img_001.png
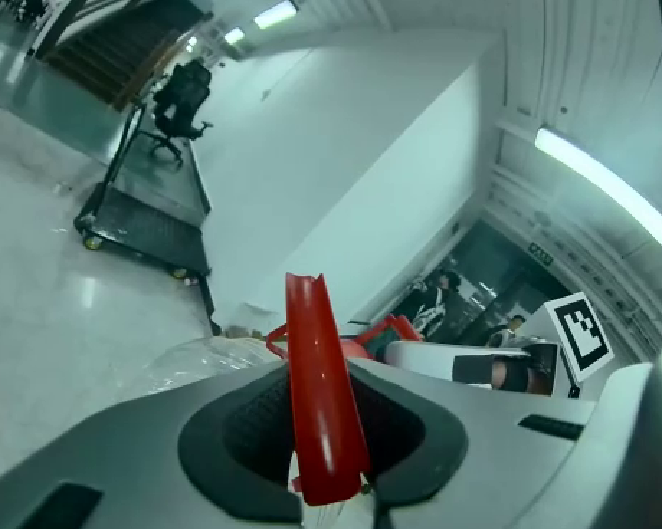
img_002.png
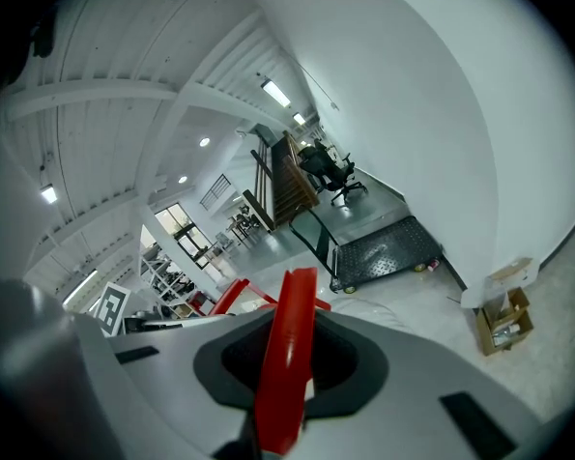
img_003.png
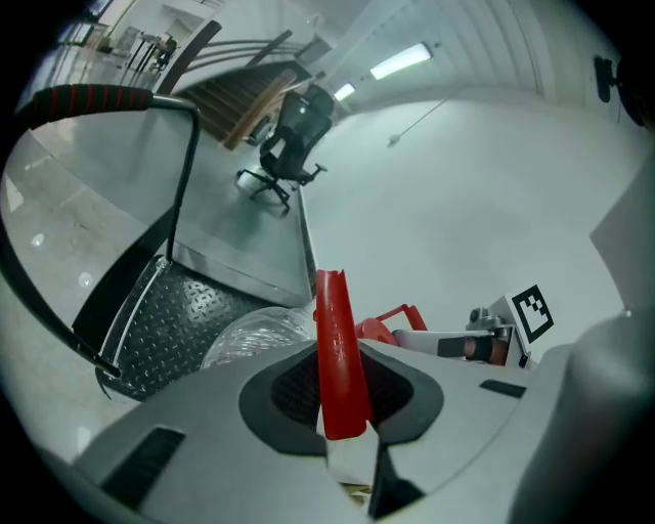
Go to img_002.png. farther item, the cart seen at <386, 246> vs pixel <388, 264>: the cart seen at <386, 246>
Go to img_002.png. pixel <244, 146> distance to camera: 5.18m
